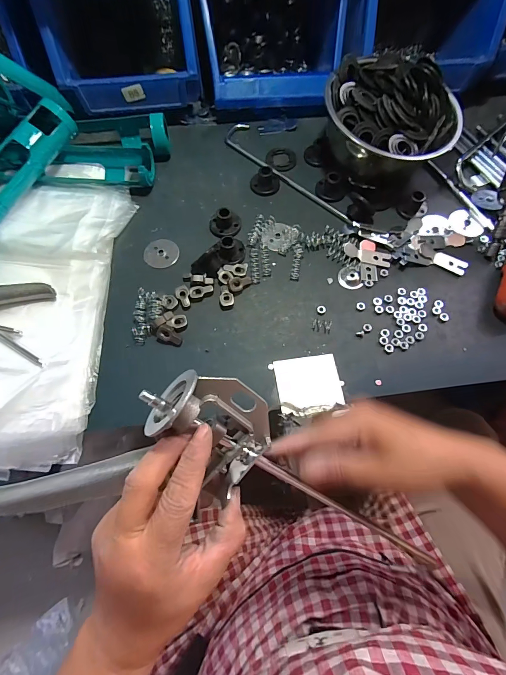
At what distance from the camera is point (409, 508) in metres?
0.461

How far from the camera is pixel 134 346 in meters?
0.393

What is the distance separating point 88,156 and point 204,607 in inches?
25.26

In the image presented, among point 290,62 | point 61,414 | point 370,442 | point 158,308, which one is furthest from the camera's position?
point 290,62

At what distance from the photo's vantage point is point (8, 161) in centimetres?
48.9

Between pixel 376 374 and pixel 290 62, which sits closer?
pixel 376 374

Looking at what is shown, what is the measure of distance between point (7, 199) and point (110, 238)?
14.8 centimetres

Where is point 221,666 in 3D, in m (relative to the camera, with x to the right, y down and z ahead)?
(-0.033, 0.341, 0.336)

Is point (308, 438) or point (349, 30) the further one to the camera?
point (349, 30)

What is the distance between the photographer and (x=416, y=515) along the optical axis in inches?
17.73

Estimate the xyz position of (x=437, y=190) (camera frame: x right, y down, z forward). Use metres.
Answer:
(0.277, -0.222, 0.488)

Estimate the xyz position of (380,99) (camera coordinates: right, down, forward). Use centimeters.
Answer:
(17.0, -31.9, 43.4)

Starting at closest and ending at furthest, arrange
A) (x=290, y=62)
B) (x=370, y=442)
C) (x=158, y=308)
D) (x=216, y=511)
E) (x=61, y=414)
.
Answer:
(x=370, y=442), (x=61, y=414), (x=158, y=308), (x=216, y=511), (x=290, y=62)

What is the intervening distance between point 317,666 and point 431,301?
0.374m

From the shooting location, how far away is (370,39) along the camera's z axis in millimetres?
458

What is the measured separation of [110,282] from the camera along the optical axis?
42.0 cm

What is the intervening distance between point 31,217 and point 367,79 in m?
0.497

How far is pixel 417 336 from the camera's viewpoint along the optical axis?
0.393 m

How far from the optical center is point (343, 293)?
16.43 inches

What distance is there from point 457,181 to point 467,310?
0.215 m

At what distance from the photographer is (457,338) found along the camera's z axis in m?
0.397

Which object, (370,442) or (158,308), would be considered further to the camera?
(158,308)

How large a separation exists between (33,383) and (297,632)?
1.252ft
